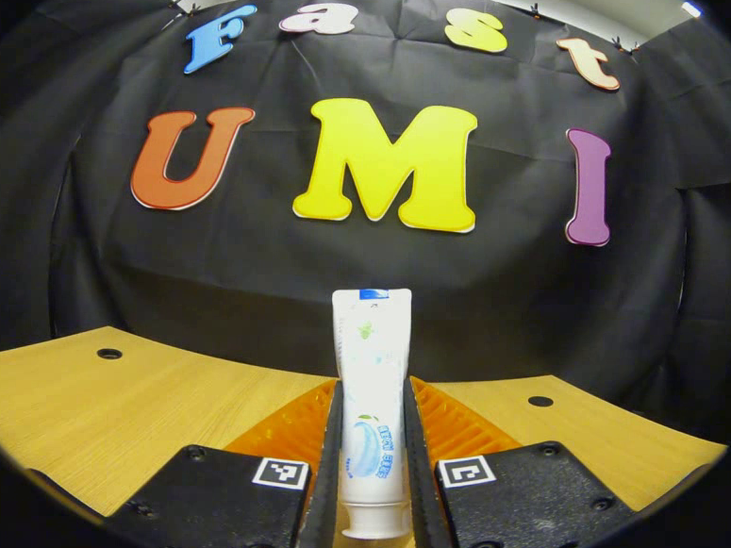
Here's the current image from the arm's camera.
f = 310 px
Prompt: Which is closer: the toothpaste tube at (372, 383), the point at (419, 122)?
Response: The toothpaste tube at (372, 383), it seems.

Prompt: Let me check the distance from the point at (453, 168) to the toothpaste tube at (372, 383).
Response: They're about 21.3 in apart.

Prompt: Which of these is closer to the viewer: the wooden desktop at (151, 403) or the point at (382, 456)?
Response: Looks like the point at (382, 456).

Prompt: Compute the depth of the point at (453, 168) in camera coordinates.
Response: The point at (453, 168) sits about 21.5 in away.

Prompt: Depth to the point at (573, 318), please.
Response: The point at (573, 318) sits about 22.0 in away.

